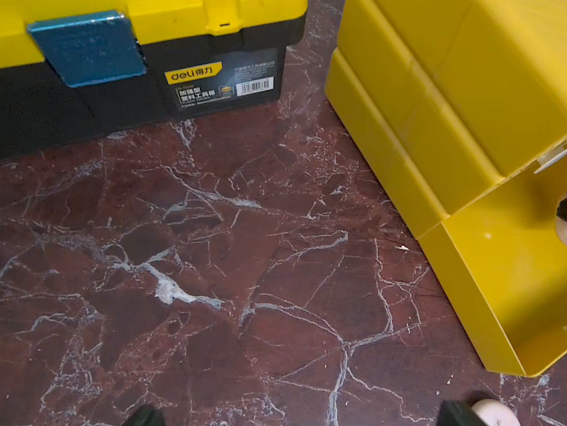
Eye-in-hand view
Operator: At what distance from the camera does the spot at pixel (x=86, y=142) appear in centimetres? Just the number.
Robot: 40.0
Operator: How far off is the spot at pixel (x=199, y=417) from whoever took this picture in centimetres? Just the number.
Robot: 31.9
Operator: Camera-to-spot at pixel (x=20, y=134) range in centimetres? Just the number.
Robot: 35.2
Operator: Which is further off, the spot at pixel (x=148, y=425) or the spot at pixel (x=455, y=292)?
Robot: spot at pixel (x=455, y=292)
